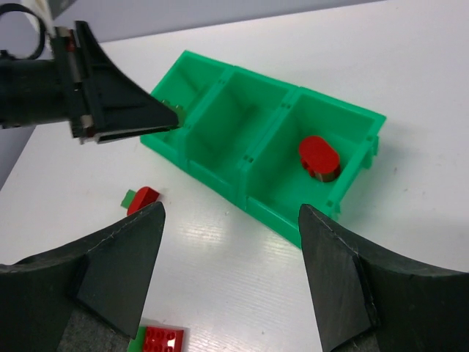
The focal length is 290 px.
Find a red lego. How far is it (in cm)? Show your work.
Pixel: (160, 340)
Endpoints: (144, 338), (182, 342)
Span in pixels = sqrt((182 - 144)^2 + (342 - 338)^2) = 38 px
Real span ≈ 5.2 cm
Depth = focal length * real span / span in pixels = 290 * 5.2 / 38 = 39.7 cm
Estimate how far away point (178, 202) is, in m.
0.474
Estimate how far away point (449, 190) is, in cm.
33.8
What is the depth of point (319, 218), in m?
0.118
